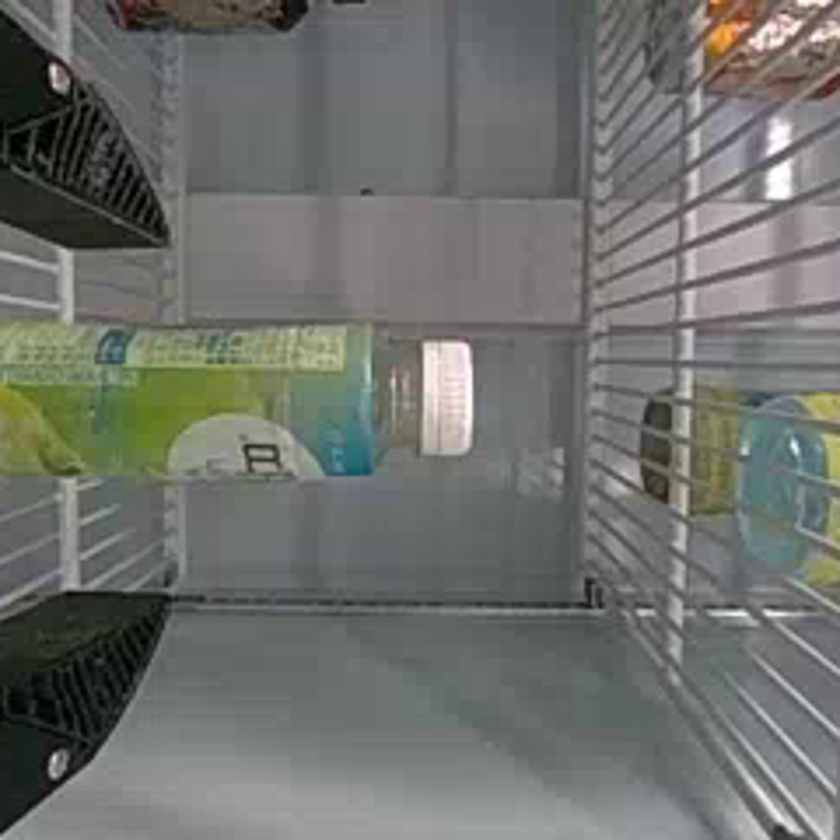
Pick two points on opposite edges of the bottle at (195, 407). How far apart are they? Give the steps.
Actual size ≈ 5.2 cm
Opposite edges: (194, 481), (197, 331)
Apparent size = √((197 − 194)² + (481 − 331)²) = 150 px
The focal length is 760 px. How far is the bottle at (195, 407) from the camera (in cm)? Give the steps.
Distance = focal length × actual size ÷ apparent size = 760 × 5.2 ÷ 150 = 26.3 cm
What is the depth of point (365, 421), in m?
0.246
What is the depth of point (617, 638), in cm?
45.7
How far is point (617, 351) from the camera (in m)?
0.523
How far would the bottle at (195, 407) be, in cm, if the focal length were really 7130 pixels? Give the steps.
Distance = focal length × actual size ÷ apparent size = 7130 × 5.2 ÷ 150 = 247.2 cm
